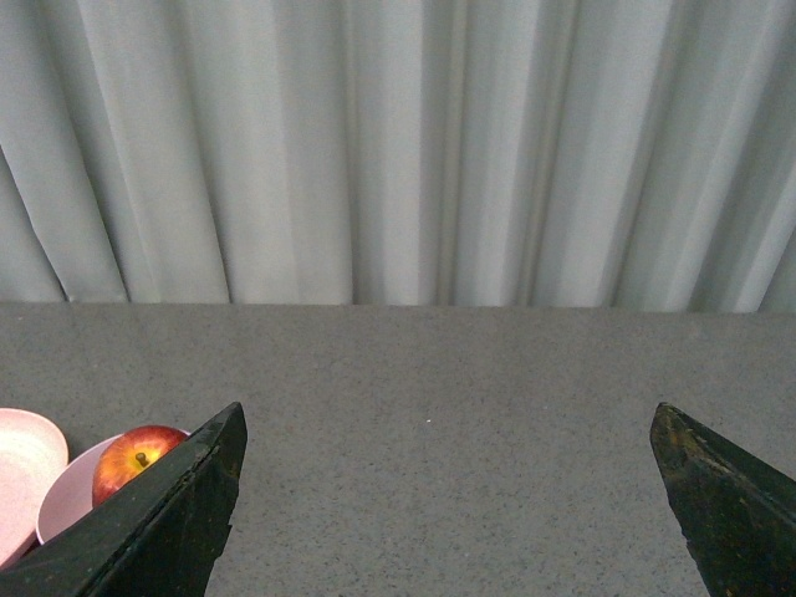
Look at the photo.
- Are my fingertips within 0.55 meters of the apple? Return a boolean.
= True
